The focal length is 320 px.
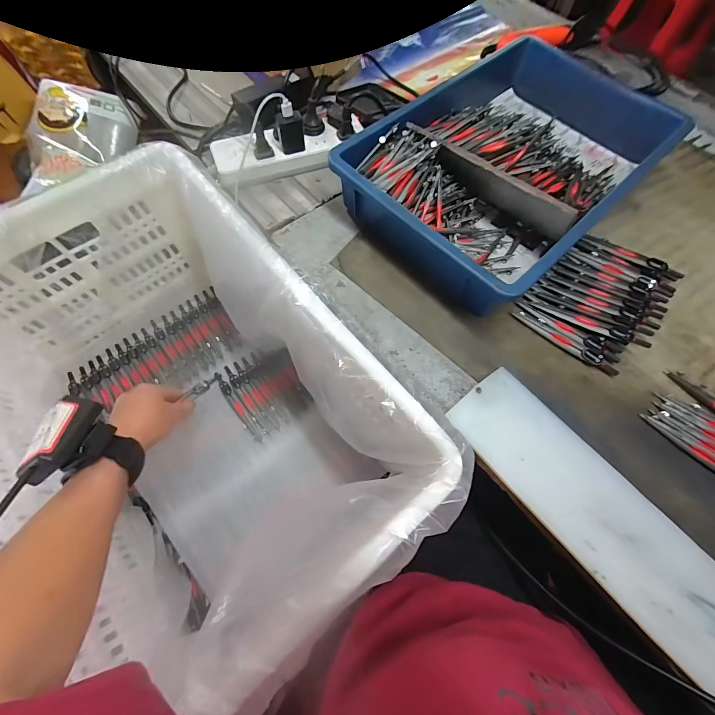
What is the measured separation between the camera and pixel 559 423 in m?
0.344

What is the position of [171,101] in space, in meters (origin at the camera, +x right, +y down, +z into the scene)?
(-0.319, -0.440, 0.558)

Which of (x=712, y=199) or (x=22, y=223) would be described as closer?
(x=22, y=223)

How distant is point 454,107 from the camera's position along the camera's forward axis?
0.502 metres

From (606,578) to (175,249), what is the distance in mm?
638

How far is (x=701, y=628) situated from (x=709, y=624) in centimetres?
1.1

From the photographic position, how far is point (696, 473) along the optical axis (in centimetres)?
33.9

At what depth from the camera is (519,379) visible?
366 mm

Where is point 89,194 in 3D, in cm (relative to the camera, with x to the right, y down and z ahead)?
(-30.3, -18.4, 36.6)

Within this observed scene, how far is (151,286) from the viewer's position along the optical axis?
19.56 inches

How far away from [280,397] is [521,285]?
353 mm

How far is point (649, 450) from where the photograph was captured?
1.137ft

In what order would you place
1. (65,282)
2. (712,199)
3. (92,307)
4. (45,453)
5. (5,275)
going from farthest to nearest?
1. (712,199)
2. (92,307)
3. (65,282)
4. (5,275)
5. (45,453)

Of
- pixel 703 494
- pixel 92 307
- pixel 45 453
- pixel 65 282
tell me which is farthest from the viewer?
pixel 92 307

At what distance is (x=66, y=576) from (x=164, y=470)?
0.260 metres

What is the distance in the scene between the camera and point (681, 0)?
1399 millimetres

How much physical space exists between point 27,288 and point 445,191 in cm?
53.3

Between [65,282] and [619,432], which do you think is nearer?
[619,432]

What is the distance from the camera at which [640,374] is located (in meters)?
0.384

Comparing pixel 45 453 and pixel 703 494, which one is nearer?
pixel 45 453

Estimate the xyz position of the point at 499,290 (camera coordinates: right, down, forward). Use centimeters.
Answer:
(14.6, -6.9, 33.3)

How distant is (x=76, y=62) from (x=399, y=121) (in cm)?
76.1

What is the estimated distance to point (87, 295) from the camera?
440 millimetres
